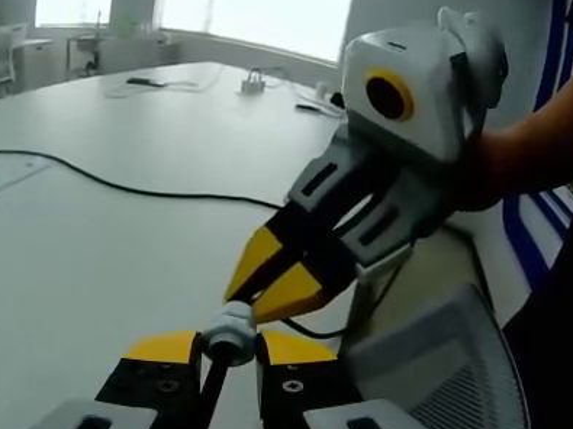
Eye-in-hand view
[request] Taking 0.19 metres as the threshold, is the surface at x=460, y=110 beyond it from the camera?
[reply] nope
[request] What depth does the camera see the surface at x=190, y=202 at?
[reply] The camera is 0.493 metres from the surface at x=190, y=202.
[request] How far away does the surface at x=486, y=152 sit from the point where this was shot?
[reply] Close to 0.167 metres.
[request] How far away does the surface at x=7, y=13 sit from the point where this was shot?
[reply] Estimated at 2.733 metres.
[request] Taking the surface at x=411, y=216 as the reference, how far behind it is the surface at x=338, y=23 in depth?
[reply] 1.962 metres behind.
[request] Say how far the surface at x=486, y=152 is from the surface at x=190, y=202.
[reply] It comes to 0.438 metres.
